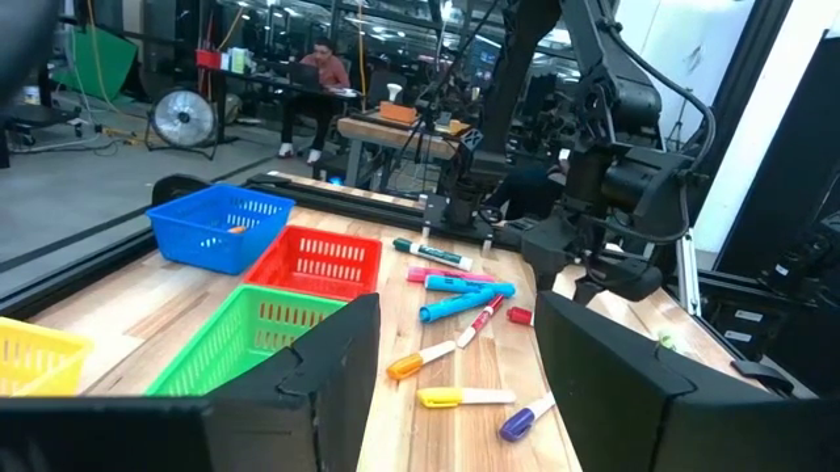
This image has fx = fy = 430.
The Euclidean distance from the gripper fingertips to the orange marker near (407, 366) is 0.29 m.
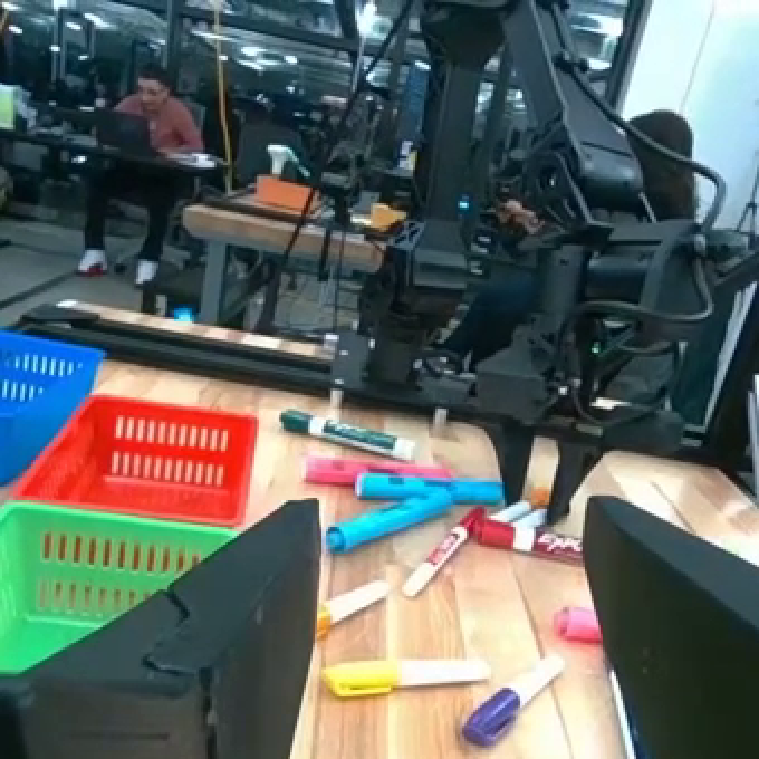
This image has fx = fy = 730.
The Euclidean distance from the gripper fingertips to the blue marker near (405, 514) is 0.40 m.
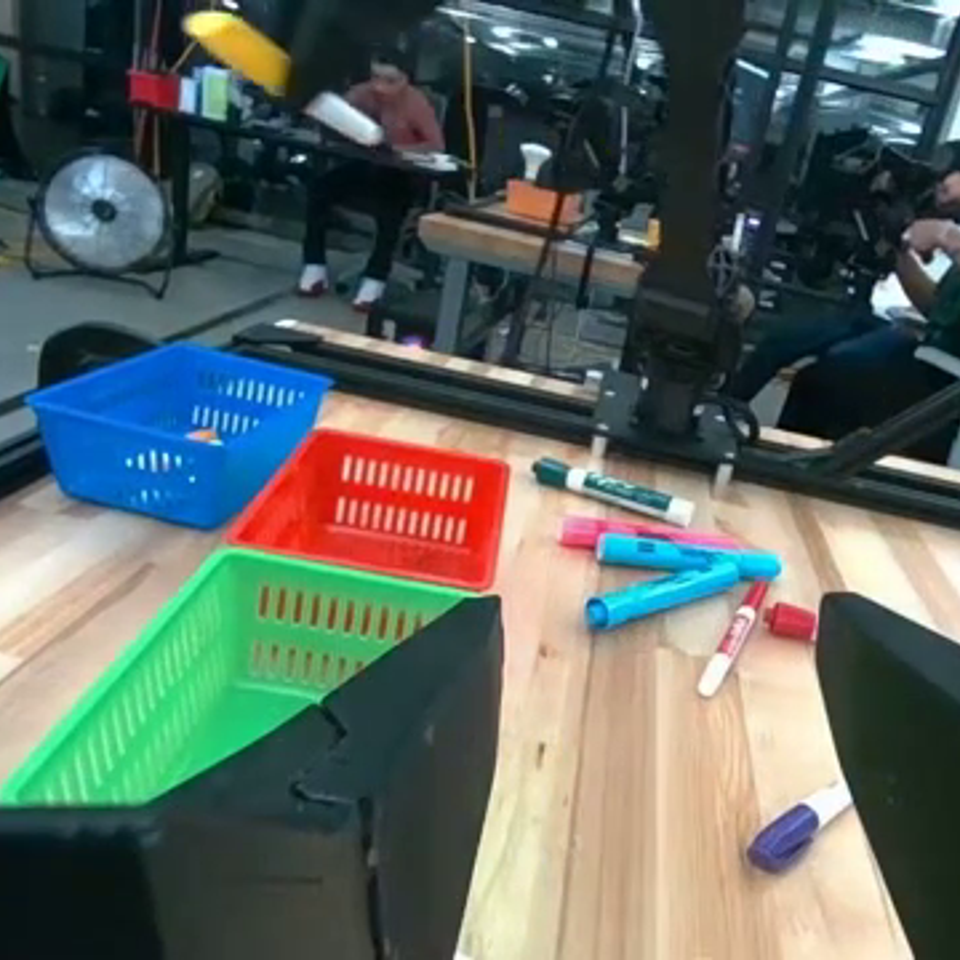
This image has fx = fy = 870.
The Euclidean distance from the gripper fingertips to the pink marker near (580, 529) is 0.45 m.
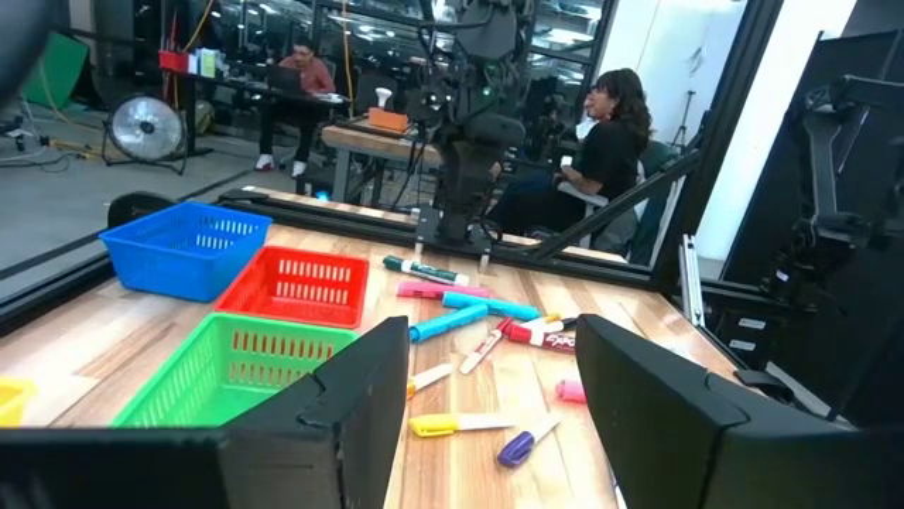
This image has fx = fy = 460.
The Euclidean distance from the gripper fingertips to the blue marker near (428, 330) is 0.37 m.
